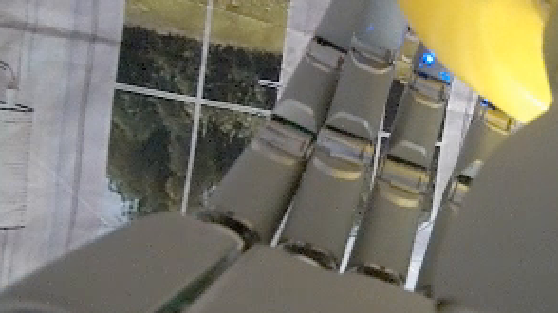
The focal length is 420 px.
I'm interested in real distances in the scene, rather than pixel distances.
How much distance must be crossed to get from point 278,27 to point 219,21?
5.8 centimetres

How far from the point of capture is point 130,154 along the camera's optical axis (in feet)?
1.611

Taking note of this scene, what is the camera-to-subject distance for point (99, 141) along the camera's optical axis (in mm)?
492

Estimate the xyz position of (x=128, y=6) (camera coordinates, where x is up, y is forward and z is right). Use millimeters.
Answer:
(133, 482, -134)

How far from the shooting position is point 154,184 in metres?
0.491

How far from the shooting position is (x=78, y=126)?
1.610ft

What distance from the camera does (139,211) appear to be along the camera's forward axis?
0.494 meters

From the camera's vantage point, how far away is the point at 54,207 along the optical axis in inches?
19.62

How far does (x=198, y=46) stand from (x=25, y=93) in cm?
15.6

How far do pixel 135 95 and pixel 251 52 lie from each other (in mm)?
118

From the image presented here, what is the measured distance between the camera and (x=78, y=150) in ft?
1.616

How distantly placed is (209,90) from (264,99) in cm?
5.5

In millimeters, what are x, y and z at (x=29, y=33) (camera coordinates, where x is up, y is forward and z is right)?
(104, 486, -215)

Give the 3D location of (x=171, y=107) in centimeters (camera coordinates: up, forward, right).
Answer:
(4.5, 48.6, -9.9)

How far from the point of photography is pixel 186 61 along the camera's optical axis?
1.583 ft

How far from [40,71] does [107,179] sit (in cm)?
10.7

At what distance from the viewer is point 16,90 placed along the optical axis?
48.9cm
